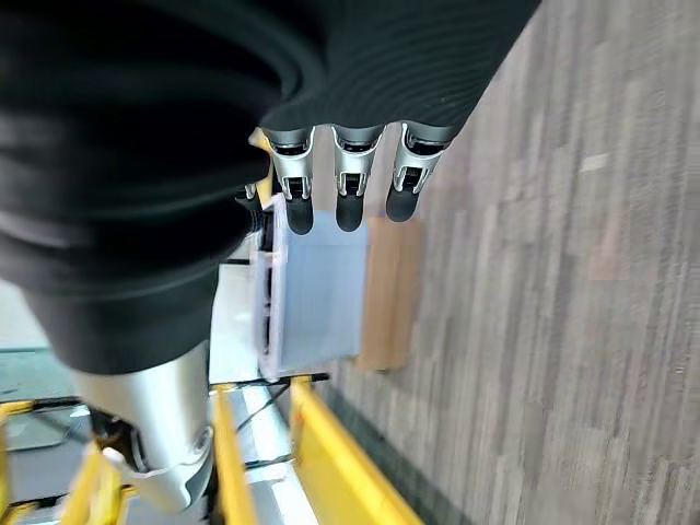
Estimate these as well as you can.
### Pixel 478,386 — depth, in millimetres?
Depth: 743 millimeters.

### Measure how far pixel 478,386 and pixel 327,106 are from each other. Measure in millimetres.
Estimated: 785 millimeters.

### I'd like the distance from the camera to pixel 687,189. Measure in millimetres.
Estimated at 439 millimeters.

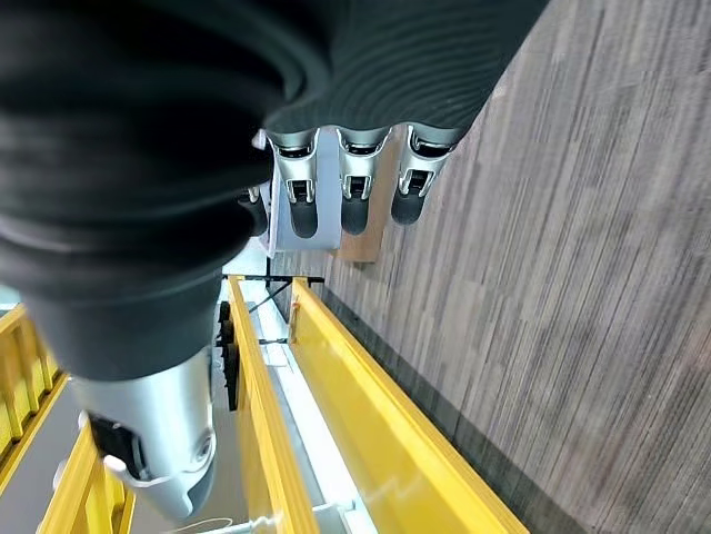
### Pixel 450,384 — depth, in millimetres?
Depth: 911 millimeters.

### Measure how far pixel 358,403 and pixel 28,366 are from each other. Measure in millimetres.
Estimated: 974 millimeters.

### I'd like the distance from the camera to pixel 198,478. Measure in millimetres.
Estimated at 82 millimeters.

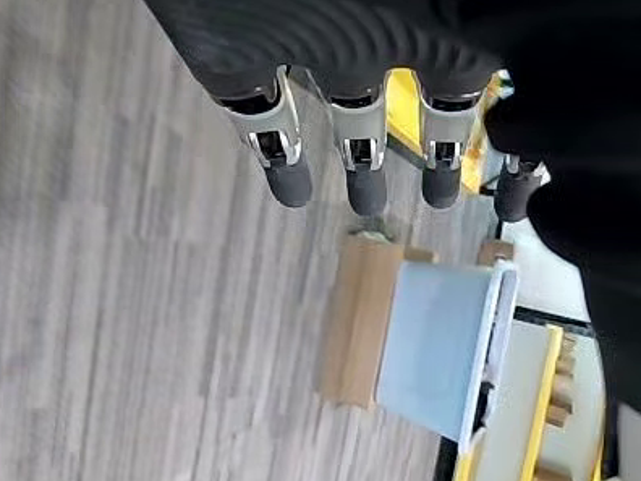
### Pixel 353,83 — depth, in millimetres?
Depth: 119 millimeters.

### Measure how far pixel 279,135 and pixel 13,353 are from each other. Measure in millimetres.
Estimated: 613 millimeters.

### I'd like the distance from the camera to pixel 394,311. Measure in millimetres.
Estimated at 1134 millimeters.

